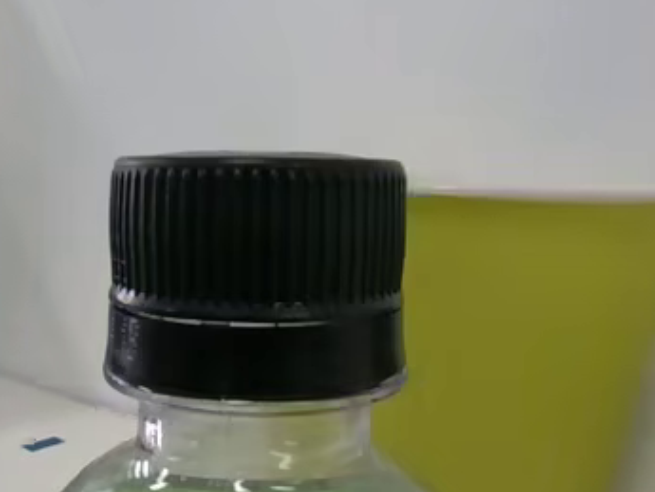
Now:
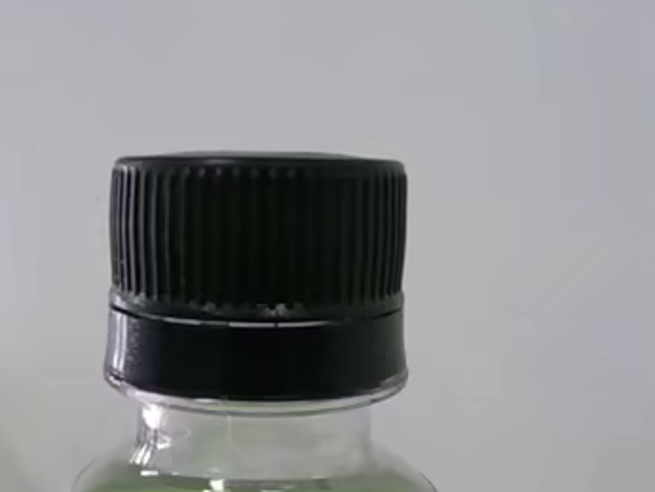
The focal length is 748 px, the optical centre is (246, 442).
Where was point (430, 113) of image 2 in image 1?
out of view
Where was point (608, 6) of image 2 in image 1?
out of view
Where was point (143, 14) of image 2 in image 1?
out of view
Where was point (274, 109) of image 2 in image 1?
out of view
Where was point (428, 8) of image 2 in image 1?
out of view
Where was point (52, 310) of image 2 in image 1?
out of view
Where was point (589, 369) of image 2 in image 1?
out of view
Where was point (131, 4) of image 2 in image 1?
out of view
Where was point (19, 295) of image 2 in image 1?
out of view
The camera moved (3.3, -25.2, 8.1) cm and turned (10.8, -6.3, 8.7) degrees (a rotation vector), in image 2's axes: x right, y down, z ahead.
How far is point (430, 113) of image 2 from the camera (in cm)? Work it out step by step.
In image 1: out of view, so can't triangulate
Estimated depth ≈ 33.2 cm
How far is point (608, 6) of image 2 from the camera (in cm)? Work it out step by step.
In image 1: out of view, so can't triangulate
Estimated depth ≈ 27.6 cm
